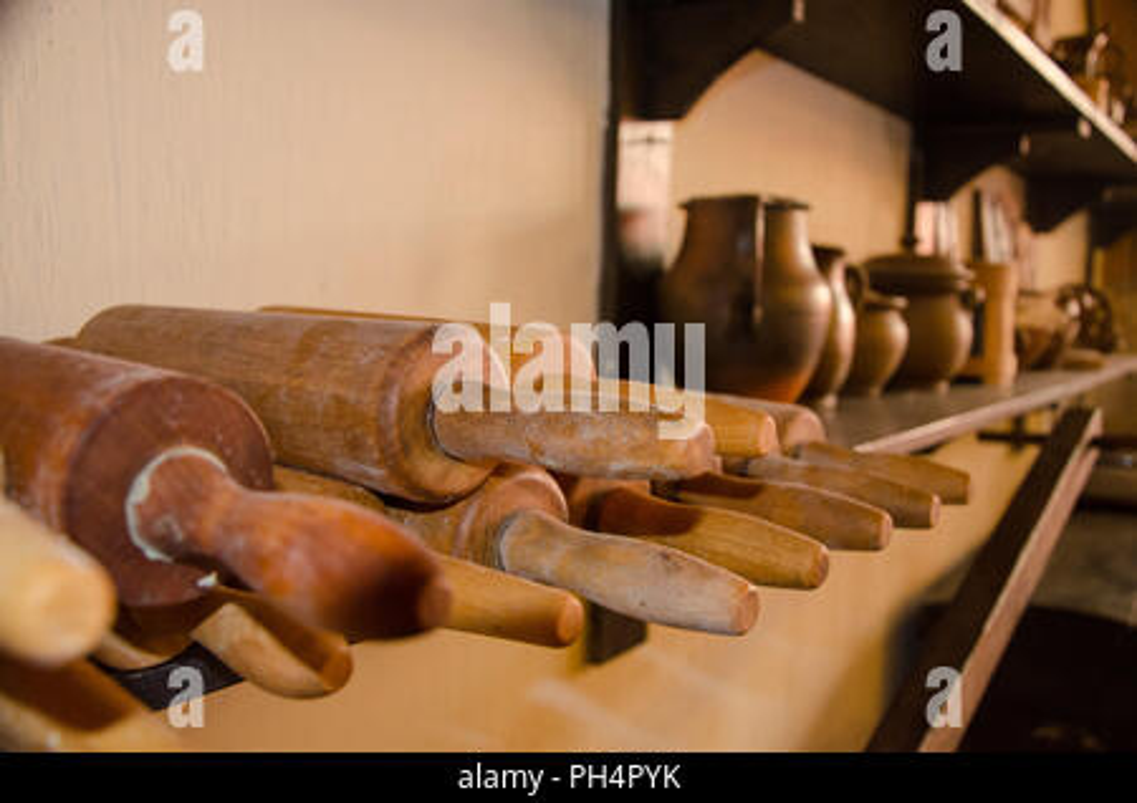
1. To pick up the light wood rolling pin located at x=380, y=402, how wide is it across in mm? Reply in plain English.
74 millimetres or so.
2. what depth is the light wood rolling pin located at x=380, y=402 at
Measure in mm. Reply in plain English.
It's 583 millimetres away.
